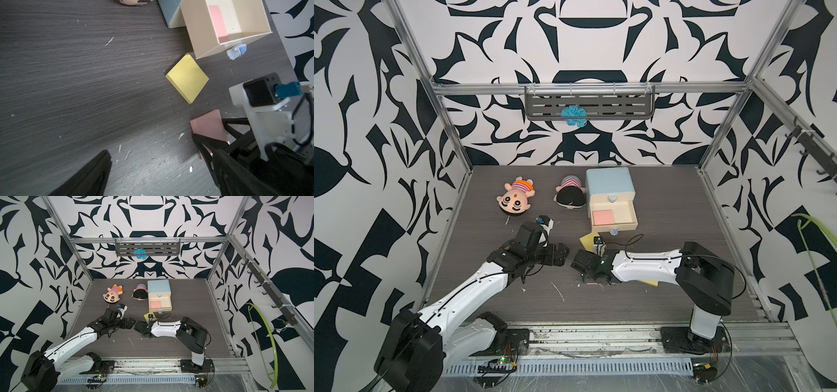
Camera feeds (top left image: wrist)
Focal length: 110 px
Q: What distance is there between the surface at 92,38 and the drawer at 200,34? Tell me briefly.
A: Roughly 18.2 cm in a straight line.
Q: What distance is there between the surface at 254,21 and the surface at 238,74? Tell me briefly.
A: Roughly 12.4 cm in a straight line.
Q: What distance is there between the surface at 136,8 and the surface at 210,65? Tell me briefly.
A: Roughly 21.3 cm in a straight line.
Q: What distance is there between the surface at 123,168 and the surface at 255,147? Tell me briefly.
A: Roughly 18.6 cm in a straight line.
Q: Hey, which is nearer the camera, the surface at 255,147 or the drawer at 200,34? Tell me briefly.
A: Closer: the surface at 255,147
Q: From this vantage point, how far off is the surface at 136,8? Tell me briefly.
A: It's about 23.4 cm away.
